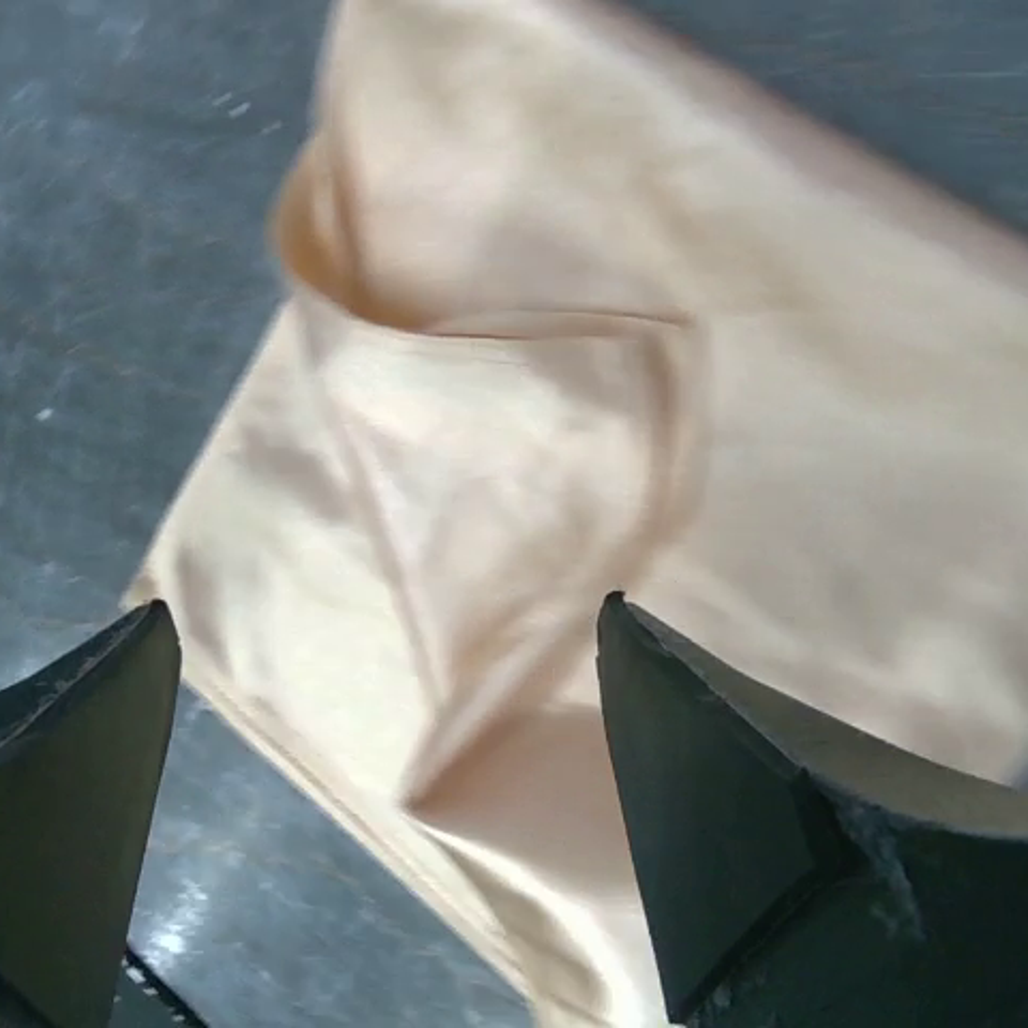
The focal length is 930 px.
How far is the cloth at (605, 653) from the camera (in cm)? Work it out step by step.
Physical span ≈ 24.9 cm
Edges: (458, 930), (872, 157)
Apparent span = √((872 - 458)² + (930 - 157)²) = 877 px
Distance = focal length · physical span / apparent span = 930 · 24.9 / 877 = 26.4 cm
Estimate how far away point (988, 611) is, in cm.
22.4
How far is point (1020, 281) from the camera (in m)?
0.213
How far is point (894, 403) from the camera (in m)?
0.228
